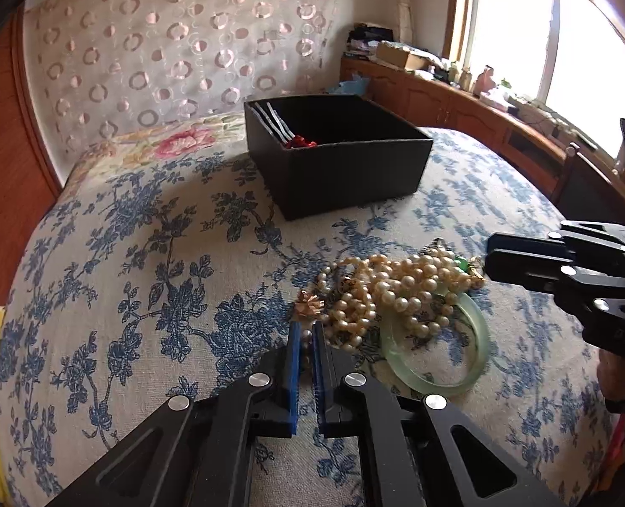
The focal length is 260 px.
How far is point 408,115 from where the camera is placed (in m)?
1.425

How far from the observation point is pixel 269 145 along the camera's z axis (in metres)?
0.168

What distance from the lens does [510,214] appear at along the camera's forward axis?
0.726 feet

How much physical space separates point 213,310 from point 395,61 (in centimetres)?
188.6

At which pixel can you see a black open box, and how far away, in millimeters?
(336, 147), 151 millimeters

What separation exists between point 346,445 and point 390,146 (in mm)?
182

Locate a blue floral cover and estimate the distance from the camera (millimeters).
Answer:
[160,273], 148 millimeters

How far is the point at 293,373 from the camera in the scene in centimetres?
8.2

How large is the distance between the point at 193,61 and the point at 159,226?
74.61 inches

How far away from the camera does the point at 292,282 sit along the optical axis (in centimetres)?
15.0

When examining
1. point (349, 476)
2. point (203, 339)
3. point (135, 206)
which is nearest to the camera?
point (349, 476)

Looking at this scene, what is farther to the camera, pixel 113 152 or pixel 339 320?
pixel 113 152

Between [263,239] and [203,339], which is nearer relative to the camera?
[203,339]

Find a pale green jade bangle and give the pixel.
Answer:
[437, 357]

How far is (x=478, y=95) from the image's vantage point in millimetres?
1092

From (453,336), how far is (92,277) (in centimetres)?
25.0

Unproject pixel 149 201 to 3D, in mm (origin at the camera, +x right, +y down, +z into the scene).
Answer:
(-147, -49, 197)

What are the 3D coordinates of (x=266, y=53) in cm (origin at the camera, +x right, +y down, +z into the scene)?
(-32.7, -150.6, 148.8)

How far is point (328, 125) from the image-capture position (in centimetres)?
25.5

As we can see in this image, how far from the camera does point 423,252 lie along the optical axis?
17.1cm
